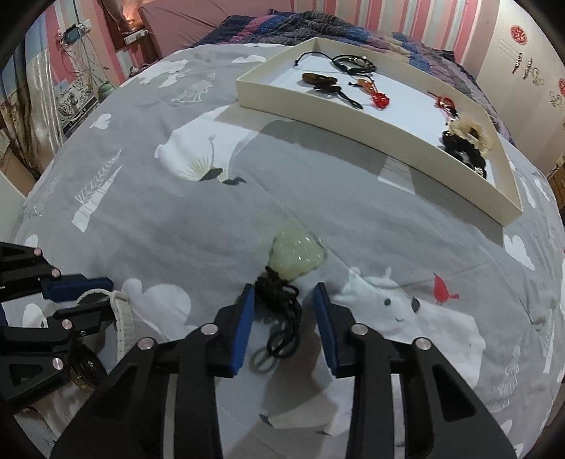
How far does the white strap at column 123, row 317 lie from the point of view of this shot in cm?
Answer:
10.2
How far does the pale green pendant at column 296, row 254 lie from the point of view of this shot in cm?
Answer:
13.4
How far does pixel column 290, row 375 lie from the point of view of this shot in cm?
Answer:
10.4
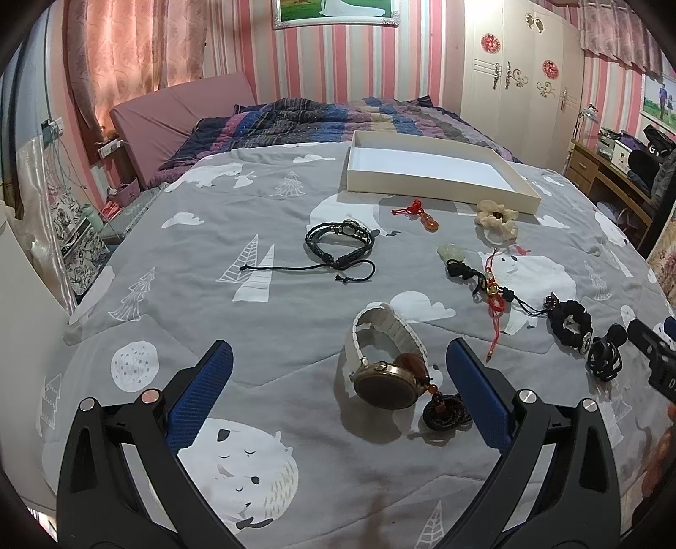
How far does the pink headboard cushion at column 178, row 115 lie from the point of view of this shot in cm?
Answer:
133.1
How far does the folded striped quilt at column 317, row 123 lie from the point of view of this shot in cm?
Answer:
153.4
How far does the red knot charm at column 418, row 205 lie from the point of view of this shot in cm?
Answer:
32.1
